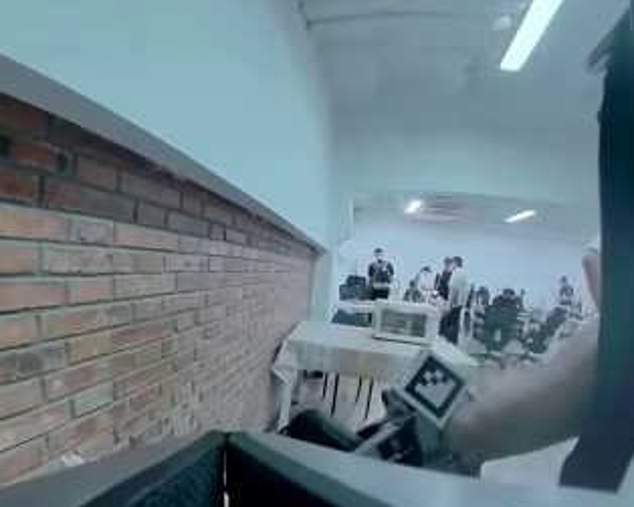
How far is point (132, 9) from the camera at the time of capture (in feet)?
1.219

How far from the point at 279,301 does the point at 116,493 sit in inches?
75.52

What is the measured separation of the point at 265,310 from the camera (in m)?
1.646

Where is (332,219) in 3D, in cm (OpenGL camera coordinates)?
(16.4, 36.3, -334.9)

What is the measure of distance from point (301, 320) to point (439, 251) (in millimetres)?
3778

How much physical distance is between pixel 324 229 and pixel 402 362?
1.366m

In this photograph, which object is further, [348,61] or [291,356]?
[348,61]

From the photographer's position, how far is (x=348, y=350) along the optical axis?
1.881m

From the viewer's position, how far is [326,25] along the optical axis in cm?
195.6

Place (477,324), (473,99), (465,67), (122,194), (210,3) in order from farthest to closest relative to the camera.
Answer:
1. (477,324)
2. (473,99)
3. (465,67)
4. (210,3)
5. (122,194)

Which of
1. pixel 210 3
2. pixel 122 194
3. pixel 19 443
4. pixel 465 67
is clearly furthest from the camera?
pixel 465 67

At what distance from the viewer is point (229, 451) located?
0.088m

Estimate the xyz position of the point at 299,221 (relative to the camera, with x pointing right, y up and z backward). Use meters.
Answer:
(-0.091, 0.179, -1.720)

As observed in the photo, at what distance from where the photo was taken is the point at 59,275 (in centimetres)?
39.7

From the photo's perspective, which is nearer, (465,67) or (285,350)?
(285,350)

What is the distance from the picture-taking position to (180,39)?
1.695 ft

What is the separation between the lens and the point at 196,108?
0.597 m

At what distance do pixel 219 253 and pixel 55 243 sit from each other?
2.163ft

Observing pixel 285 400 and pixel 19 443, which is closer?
pixel 19 443

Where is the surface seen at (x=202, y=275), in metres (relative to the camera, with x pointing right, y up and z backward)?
(-0.361, -0.069, -0.932)

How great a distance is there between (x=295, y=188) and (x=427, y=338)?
4.593 feet

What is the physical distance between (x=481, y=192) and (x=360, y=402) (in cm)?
240.3

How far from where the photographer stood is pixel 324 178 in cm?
262.7
